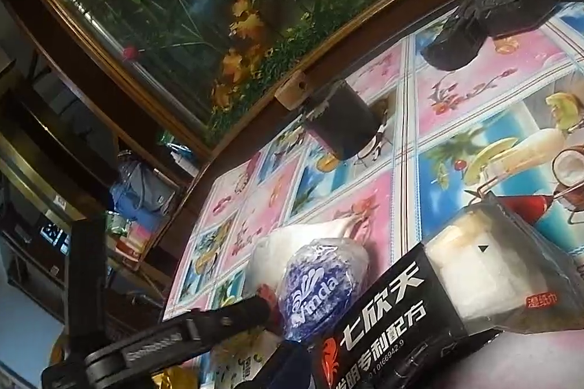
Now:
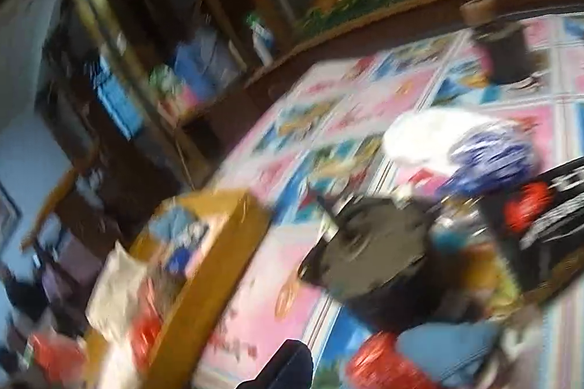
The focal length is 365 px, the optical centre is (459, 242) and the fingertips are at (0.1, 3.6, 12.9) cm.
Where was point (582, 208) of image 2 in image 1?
[365, 376]
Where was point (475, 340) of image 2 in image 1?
out of view
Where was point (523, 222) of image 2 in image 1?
out of view
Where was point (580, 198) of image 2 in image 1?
[362, 361]
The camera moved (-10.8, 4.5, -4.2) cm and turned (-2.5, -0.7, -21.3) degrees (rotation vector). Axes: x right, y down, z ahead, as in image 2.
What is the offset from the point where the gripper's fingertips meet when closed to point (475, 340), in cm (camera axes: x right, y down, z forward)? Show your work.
In image 1: out of view, so can't triangulate
Depth ≈ 15.9 cm
Right of the camera = (x - centre x) · depth / focal length = (475 - 459) · 15.9 / 365 = 0.7 cm
Down from the camera = (y - centre y) · depth / focal length = (340 - 242) · 15.9 / 365 = 4.3 cm
Offset = (right, down, depth) - fingertips = (0.7, 4.3, 15.9) - (0.1, 3.6, 12.9) = (0.6, 0.7, 3.0) cm
Between the fingers? no
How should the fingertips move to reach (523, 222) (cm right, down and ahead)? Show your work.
In image 1: out of view, so can't triangulate
Depth ≈ 18.1 cm
Right of the camera = (x - centre x) · depth / focal length = (523 - 459) · 18.1 / 365 = 3.2 cm
Down from the camera = (y - centre y) · depth / focal length = (222 - 242) · 18.1 / 365 = -1.0 cm
Offset = (right, down, depth) - fingertips = (3.2, -1.0, 18.1) - (0.1, 3.6, 12.9) = (3.1, -4.6, 5.2) cm
Between the fingers? no
